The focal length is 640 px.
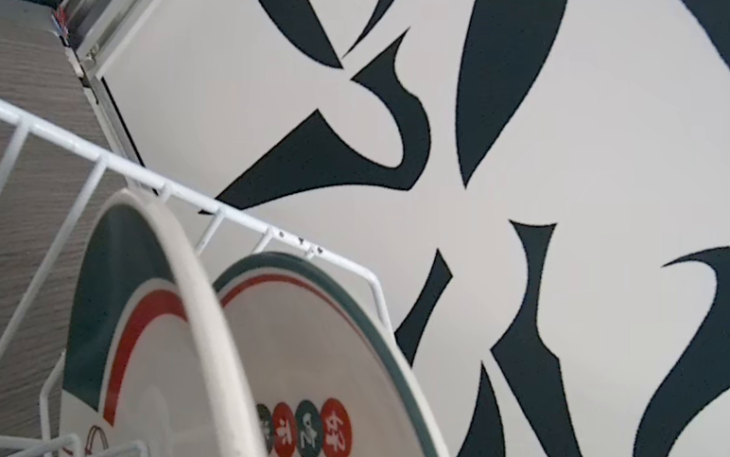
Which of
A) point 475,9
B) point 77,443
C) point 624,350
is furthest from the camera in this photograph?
point 475,9

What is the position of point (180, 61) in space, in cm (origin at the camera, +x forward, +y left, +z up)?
(44.0, 12.8, 10.3)

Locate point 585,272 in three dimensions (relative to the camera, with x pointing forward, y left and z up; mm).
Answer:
(341, -106, -24)

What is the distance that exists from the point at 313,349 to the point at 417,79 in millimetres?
225

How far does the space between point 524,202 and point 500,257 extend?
2.9 cm

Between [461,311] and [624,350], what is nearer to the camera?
[624,350]

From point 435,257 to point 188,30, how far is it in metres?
0.22

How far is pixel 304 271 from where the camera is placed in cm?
17.5

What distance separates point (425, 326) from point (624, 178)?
0.398 ft

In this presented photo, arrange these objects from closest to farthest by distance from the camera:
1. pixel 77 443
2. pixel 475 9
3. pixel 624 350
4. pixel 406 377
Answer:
pixel 406 377 < pixel 77 443 < pixel 624 350 < pixel 475 9

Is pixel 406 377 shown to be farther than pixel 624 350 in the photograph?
No

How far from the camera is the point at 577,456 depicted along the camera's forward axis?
1.131 feet

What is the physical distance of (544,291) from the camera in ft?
1.15

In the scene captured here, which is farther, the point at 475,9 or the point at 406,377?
the point at 475,9

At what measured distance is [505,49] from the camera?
1.162 ft

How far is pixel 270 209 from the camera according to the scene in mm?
417

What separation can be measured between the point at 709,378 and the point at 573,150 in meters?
0.12

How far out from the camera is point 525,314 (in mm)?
353

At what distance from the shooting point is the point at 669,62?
32.5 centimetres

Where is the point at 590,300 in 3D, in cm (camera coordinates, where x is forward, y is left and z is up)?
(34.0, -10.9, -3.7)

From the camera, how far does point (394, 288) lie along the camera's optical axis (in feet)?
1.26

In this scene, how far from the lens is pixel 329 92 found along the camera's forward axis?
39.5cm
